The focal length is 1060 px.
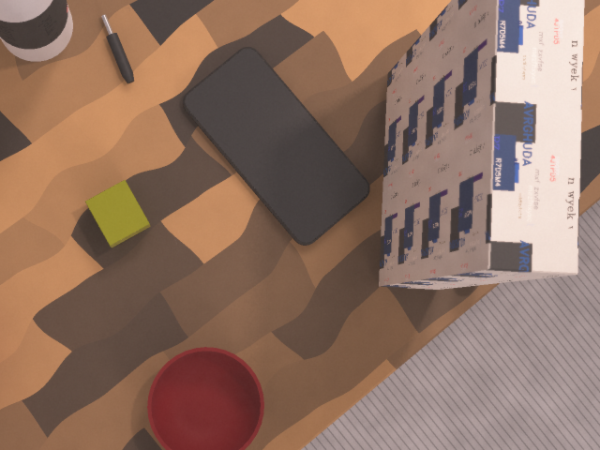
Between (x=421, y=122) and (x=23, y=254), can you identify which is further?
(x=23, y=254)

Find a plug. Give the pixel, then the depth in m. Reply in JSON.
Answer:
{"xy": [118, 52], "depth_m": 0.854}

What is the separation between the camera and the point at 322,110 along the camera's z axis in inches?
34.64

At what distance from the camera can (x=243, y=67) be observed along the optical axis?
0.867 meters

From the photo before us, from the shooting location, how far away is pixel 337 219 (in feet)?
2.838

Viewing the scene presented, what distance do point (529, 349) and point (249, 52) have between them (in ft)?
3.218

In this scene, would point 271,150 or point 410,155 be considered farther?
point 271,150

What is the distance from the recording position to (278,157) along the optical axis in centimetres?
86.4

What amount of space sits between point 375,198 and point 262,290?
12.0cm

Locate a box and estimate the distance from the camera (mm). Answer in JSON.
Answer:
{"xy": [485, 147], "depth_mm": 588}

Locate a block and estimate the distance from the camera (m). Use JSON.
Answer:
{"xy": [117, 214], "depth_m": 0.828}

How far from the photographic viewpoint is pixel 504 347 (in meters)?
1.691

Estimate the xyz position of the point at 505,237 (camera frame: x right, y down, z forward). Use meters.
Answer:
(0.110, 0.007, 0.571)

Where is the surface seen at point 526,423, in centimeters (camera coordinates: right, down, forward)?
(35.7, 31.3, 168.4)

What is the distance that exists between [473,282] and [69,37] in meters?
0.384

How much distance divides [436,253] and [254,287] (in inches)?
8.59

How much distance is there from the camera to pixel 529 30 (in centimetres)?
58.2

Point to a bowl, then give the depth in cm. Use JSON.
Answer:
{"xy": [205, 401], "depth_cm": 84.4}

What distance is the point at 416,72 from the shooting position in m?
0.775

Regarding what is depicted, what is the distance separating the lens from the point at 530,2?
1.916 feet

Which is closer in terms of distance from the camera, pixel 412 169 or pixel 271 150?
pixel 412 169
